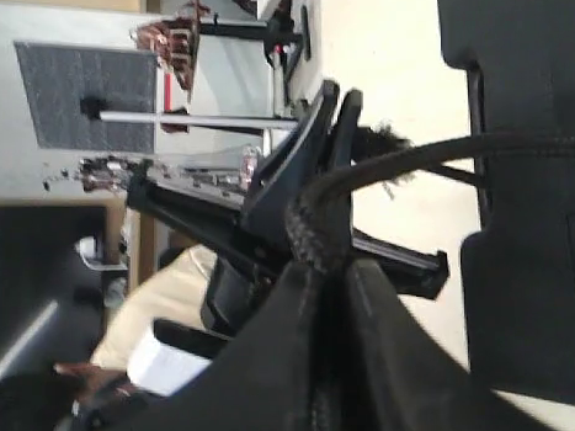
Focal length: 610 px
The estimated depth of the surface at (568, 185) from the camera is ten inches.
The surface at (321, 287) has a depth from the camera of four inches.
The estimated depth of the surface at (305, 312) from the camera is four inches.
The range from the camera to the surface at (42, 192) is one hundred seventy-nine inches.
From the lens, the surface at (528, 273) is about twelve inches away.
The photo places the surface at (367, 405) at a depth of three inches.
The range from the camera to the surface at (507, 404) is three inches.
